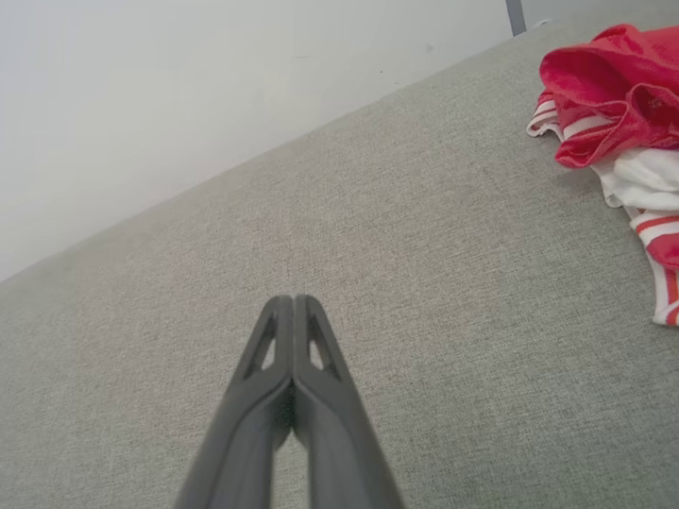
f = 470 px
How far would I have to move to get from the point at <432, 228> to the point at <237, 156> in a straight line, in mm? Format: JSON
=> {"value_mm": 478}
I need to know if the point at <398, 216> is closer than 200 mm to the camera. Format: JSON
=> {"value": false}
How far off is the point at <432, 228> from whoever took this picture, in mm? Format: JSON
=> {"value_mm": 276}
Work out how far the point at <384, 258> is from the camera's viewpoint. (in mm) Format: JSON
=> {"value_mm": 274}
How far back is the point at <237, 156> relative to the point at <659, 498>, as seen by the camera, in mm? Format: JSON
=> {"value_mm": 526}
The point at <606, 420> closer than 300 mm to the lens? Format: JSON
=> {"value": true}
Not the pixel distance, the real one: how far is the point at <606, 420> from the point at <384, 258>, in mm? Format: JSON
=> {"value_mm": 131}
